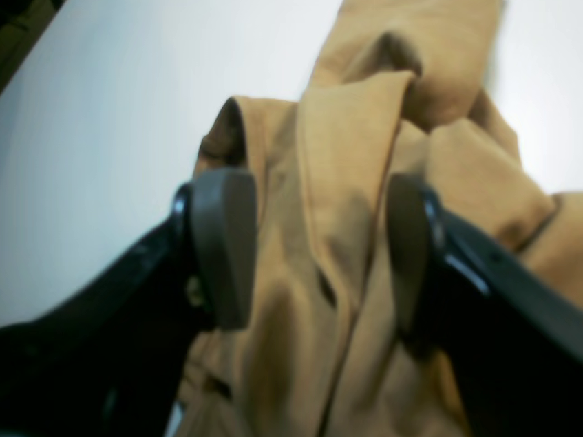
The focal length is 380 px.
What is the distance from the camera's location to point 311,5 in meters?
0.270

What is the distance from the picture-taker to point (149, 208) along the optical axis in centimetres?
27.3

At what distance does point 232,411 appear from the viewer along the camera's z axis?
171mm

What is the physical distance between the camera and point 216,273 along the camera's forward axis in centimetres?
8.5

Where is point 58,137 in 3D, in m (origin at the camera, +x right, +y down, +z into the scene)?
(-0.204, -0.071, 0.350)

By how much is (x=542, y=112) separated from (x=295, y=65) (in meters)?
0.152

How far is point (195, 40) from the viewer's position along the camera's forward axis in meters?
0.312

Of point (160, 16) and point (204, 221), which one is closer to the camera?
point (204, 221)

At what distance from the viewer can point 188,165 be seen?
0.880ft

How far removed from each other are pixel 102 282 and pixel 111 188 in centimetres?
24.5

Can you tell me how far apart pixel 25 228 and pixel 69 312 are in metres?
0.316

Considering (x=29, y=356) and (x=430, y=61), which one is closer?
(x=29, y=356)

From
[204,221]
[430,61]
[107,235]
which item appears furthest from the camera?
[107,235]

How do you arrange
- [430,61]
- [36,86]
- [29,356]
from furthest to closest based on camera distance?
[36,86], [430,61], [29,356]

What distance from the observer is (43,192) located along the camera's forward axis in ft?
1.093

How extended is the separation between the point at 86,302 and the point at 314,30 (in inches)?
9.60

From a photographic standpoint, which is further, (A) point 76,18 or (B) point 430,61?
(A) point 76,18

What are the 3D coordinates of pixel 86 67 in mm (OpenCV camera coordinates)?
(-190, -141, 370)

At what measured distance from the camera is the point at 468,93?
168mm

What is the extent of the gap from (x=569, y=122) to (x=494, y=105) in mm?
34

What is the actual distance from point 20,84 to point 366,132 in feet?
1.375

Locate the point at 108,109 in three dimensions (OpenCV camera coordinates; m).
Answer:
(-0.153, -0.092, 0.332)

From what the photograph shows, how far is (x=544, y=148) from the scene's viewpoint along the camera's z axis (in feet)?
0.557
